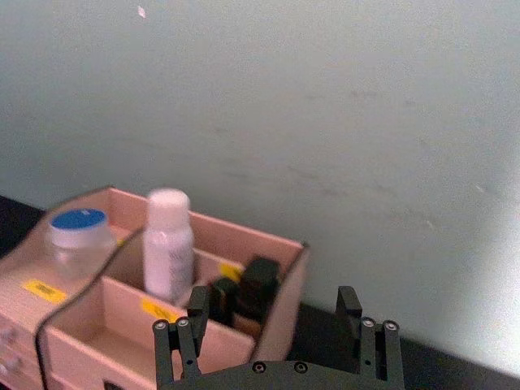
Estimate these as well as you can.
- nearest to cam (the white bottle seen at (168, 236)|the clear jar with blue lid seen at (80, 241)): white bottle
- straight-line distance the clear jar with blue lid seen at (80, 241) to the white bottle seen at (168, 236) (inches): 4
